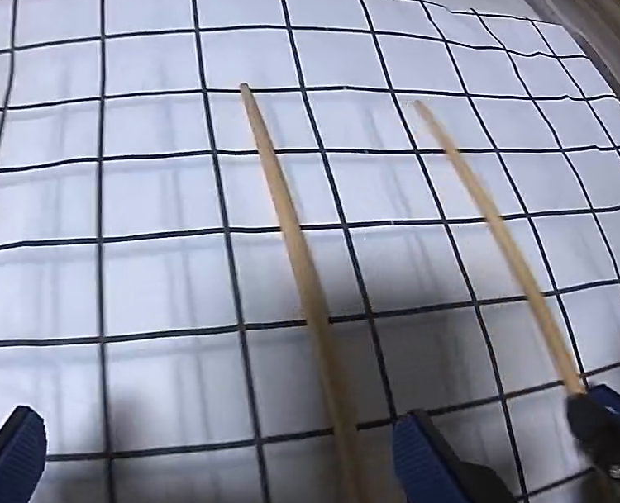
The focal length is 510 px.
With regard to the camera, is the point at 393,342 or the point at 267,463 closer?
the point at 267,463

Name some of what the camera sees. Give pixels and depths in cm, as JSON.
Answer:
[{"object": "checked cloth", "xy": [139, 236], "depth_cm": 17.6}]

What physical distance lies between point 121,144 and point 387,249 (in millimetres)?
116

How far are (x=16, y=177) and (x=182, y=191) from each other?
0.228 ft

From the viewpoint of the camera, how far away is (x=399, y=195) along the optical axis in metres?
0.214

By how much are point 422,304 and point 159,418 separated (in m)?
0.104

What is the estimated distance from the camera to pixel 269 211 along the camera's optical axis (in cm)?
19.4

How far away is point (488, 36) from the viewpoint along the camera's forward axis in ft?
0.949

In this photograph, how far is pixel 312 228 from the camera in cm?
19.5

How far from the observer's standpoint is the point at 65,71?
8.35 inches

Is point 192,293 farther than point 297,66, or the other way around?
point 297,66

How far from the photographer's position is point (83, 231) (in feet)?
0.565

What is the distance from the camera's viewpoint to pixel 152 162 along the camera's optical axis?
0.195 metres

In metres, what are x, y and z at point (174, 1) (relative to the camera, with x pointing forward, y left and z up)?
(0.231, 0.064, 0.130)

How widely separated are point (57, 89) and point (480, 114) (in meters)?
0.213

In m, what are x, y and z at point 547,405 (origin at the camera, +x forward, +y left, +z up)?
(0.179, -0.097, -0.058)

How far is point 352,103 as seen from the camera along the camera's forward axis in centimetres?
23.7

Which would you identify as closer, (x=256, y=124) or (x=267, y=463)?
(x=267, y=463)
